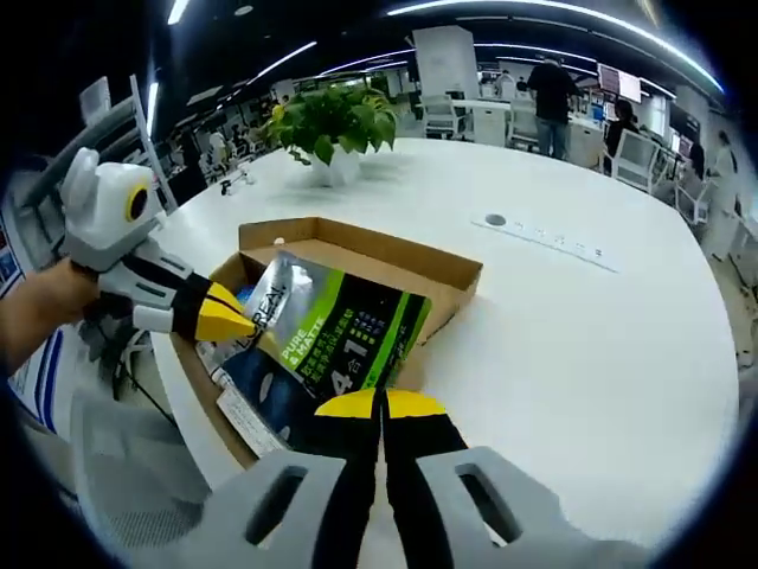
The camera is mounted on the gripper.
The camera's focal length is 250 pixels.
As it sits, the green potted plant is 26 cm tall.
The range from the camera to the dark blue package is 14 cm.
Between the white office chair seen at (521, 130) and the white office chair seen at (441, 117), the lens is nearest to the white office chair seen at (521, 130).
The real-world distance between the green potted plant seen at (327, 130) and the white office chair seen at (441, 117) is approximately 290 cm.
